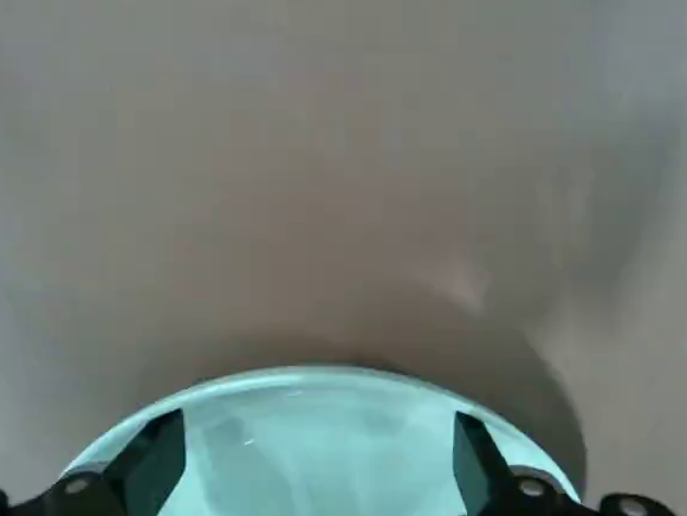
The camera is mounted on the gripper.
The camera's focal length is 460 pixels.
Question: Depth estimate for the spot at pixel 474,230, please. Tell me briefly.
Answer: 14.2 centimeters or so.

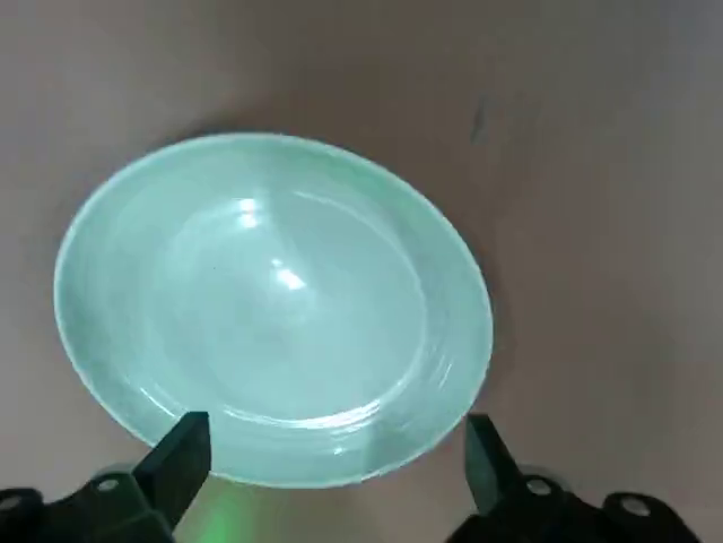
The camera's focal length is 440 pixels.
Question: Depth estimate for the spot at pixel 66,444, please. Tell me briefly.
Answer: 26.7 centimeters or so.

